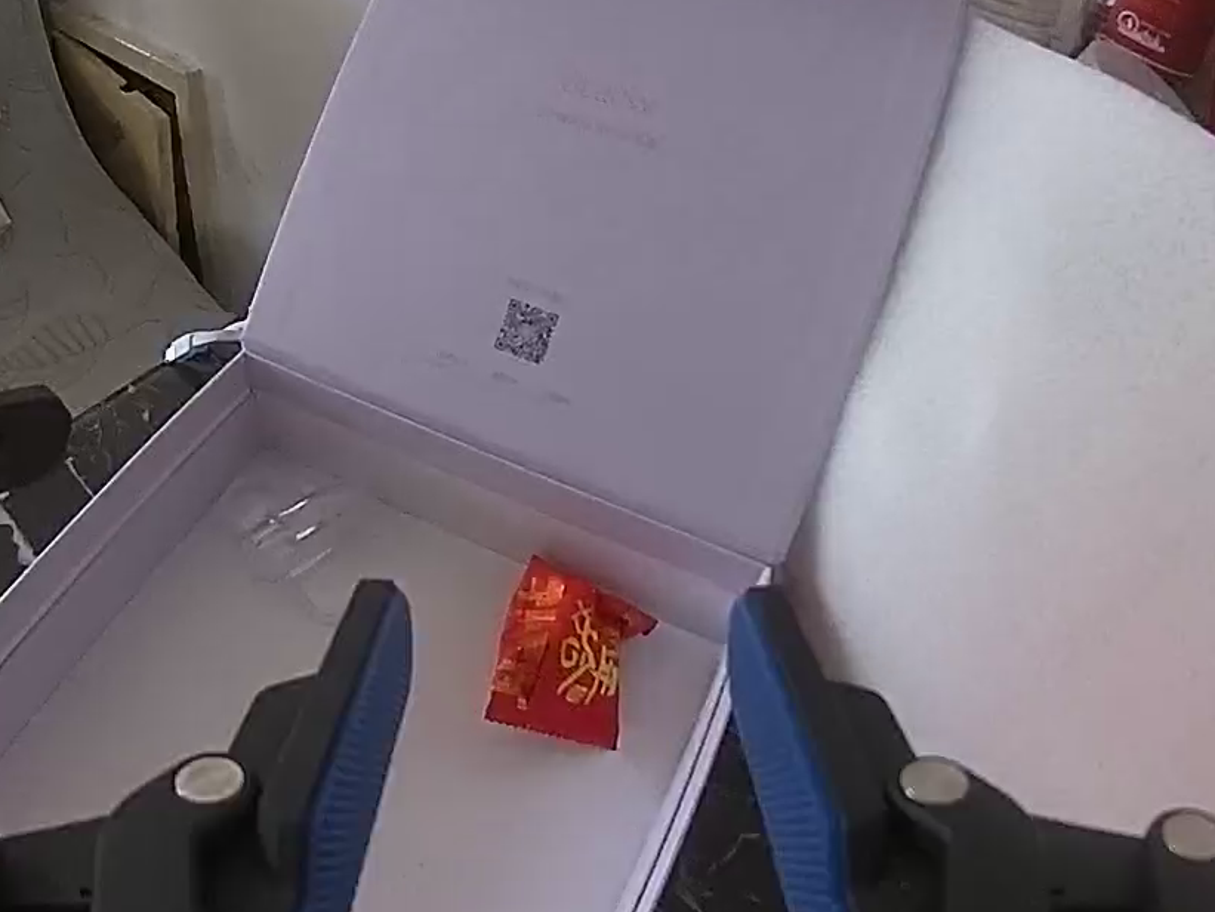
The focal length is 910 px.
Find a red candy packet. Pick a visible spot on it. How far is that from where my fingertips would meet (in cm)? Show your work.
Where the fingertips would meet: at (572, 617), depth ≈ 12.9 cm
Red candy packet: at (573, 661), depth ≈ 29.6 cm
Forward = object depth − fingertip depth = 29.6 − 12.9 = 16.7 cm
Right of the fingertips ≈ 0.2 cm
Down from the fingertips ≈ 6.3 cm
Total distance = √(forward² + right² + down²) = √(16.7² + 0.2² + 6.3²) = 17.8 cm
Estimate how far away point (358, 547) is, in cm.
35.0
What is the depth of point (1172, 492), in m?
0.190
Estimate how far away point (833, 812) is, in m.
0.069
